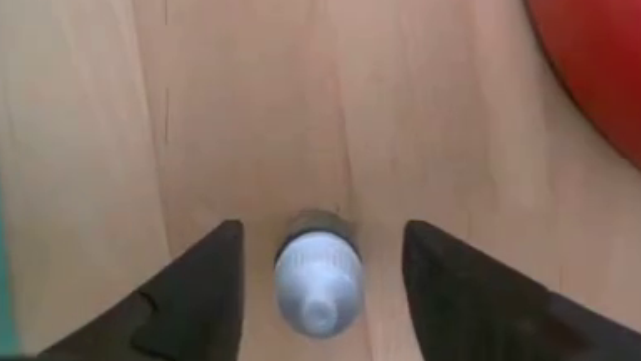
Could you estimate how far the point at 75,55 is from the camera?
13.2 cm
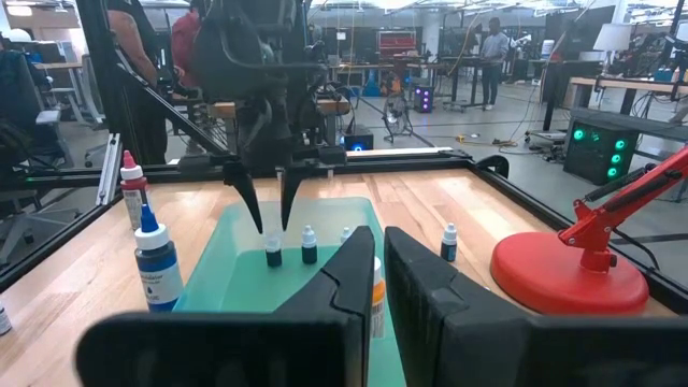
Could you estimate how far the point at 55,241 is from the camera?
49.1 cm
